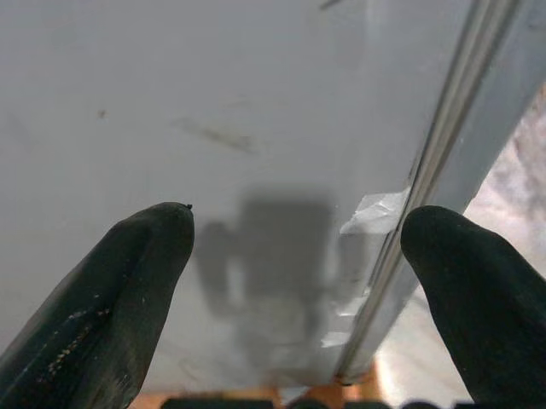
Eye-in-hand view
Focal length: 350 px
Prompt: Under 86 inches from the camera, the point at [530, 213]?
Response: yes

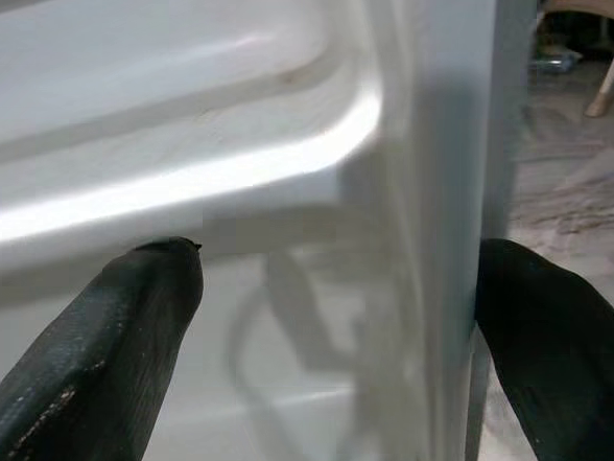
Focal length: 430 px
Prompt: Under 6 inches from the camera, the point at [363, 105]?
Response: yes

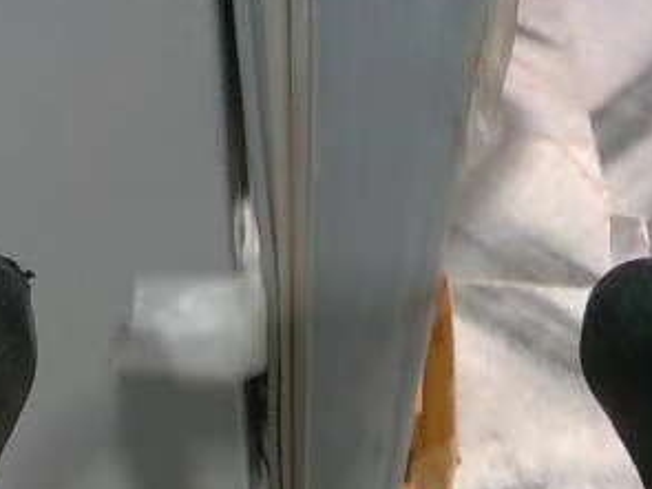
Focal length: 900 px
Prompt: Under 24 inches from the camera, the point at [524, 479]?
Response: no

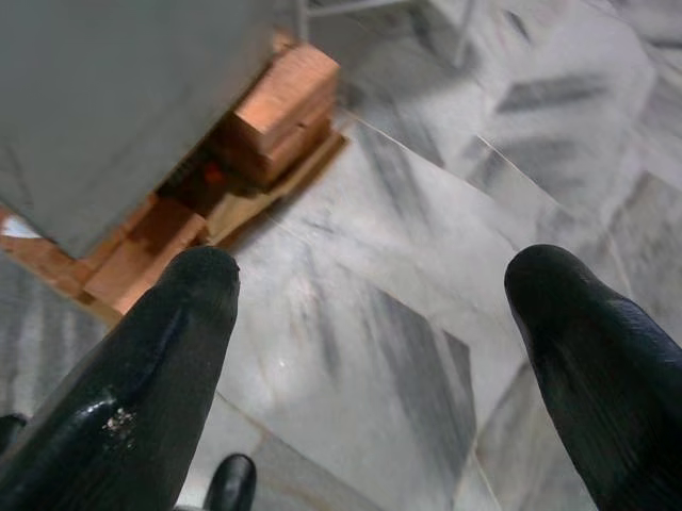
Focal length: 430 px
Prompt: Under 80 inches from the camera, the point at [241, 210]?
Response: yes

